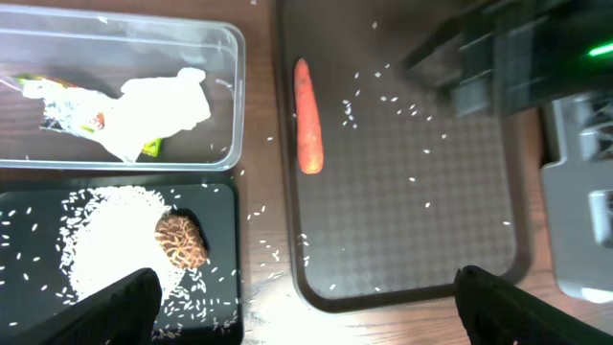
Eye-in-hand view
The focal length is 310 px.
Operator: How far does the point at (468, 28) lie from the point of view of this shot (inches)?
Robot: The distance between the lens and the point at (468, 28) is 7.5in.
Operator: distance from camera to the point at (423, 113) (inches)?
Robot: Seen from the camera, the point at (423, 113) lies at a depth of 15.3in.
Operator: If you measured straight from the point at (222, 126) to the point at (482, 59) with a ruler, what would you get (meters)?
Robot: The 3D distance between the point at (222, 126) and the point at (482, 59) comes to 0.265m.
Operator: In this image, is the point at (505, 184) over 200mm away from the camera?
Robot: Yes
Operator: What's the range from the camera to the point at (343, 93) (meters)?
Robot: The estimated depth of the point at (343, 93) from the camera is 0.379m.
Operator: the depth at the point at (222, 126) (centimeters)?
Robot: In camera coordinates, the point at (222, 126) has a depth of 35.8cm.
